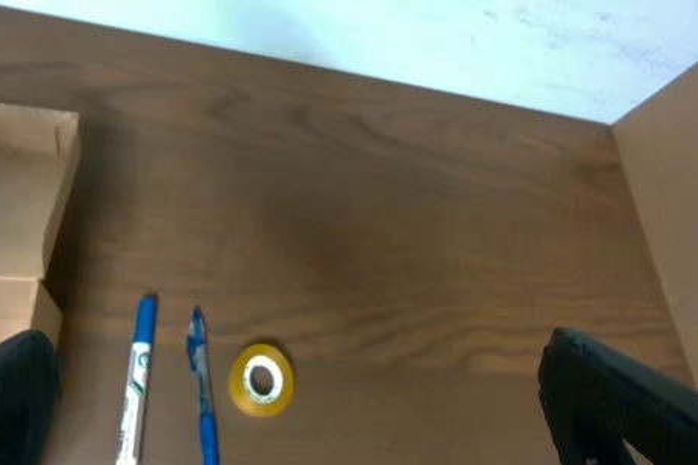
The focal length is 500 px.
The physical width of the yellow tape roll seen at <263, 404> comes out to 0.055 m.
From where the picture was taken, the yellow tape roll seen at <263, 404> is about 0.414 m away.
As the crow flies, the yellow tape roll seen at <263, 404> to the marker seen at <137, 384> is 0.104 m.
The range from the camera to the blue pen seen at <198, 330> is 0.441 m.
